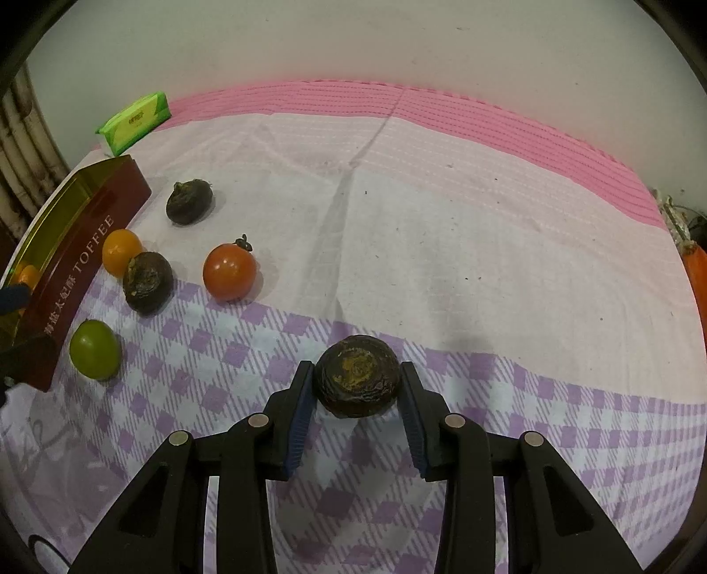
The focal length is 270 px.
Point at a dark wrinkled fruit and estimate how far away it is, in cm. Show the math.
Pixel: (357, 373)
Opposite edges: (314, 376), (400, 376)
Size in pixels = 400 − 314 = 86 px
Physical size ≈ 3.5 cm
Depth = focal length × physical size / size in pixels = 270 × 3.5 / 86 = 11.0 cm
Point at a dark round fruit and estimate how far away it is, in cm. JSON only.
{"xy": [148, 280], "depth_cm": 13.2}
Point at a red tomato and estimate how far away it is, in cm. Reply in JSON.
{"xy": [229, 266], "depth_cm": 13.0}
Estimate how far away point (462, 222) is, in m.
0.176
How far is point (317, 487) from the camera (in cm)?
10.1
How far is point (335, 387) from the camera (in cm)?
10.4
